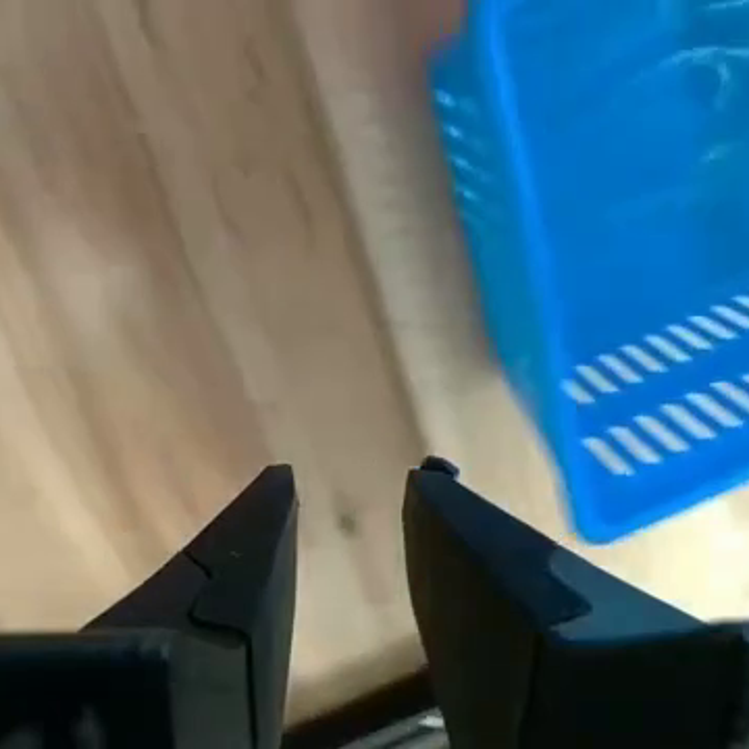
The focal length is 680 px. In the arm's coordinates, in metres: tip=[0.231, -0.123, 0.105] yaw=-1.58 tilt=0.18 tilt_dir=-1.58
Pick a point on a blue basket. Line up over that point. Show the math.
Blue basket: at (714, 273)
Going straight down, the gripper lands at: (255, 305)
Offset right in the image ≈ 0.170 m
Offset up in the image ≈ 0.005 m
Image right, in the arm's axes = (cos(yaw), sin(yaw)) = (cos(-1.58), sin(-1.58)) = (-0.009, -1.000)
Image up, in the arm's axes = (-sin(yaw), cos(yaw)) = (1.000, -0.009)
Move = offset right × image right + offset up × image up = 0.170 × (-0.009, -1.000) + 0.005 × (1.000, -0.009) = (0.003, -0.170) m
Goal = tip + move = (0.231, -0.123) + (0.003, -0.170) = (0.234, -0.293) m
Distance to move = √(0.003² + (-0.170)²) = 0.170 m
Already lined up (within 0.02 m)? 0.170 ≥ 0.02, so no
